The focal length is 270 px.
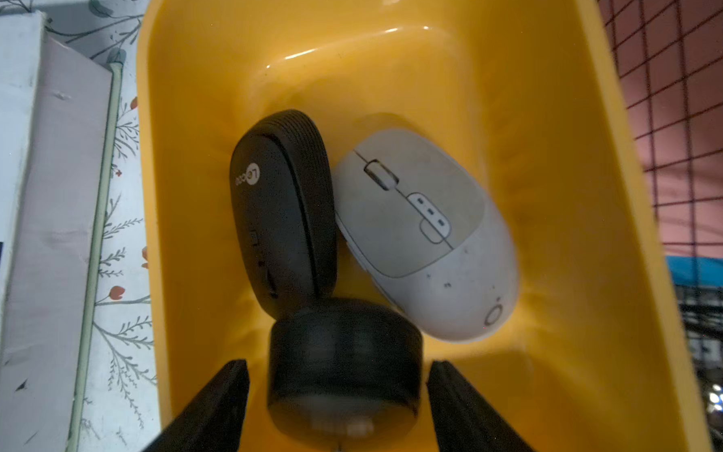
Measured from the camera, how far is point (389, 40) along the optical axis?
0.491 feet

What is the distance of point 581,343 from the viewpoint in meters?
0.118

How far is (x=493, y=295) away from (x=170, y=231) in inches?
4.92

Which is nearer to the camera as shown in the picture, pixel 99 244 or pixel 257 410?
pixel 257 410

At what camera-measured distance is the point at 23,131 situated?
0.125 meters

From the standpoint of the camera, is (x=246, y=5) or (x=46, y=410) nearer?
(x=246, y=5)

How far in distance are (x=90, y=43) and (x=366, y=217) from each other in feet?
0.762

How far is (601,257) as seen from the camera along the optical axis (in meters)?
0.103

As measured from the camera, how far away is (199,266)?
0.105 m

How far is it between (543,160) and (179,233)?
151 mm

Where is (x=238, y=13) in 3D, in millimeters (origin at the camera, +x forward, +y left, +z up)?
(112, 54, 86)

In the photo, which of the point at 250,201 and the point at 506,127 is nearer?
the point at 250,201

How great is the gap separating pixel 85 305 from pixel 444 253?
207 millimetres

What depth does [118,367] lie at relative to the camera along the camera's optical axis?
0.161m

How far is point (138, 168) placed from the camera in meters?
0.168

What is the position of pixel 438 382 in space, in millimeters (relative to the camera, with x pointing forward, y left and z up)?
(91, -24, -47)

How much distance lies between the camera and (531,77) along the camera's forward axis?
12.0cm
